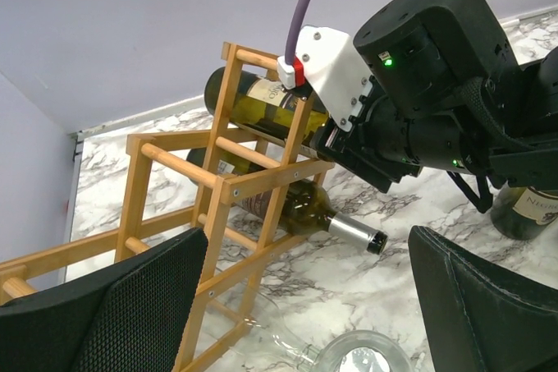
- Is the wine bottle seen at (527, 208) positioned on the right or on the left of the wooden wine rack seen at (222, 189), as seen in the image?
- right
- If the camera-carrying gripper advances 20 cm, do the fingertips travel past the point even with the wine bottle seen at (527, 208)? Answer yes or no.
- yes
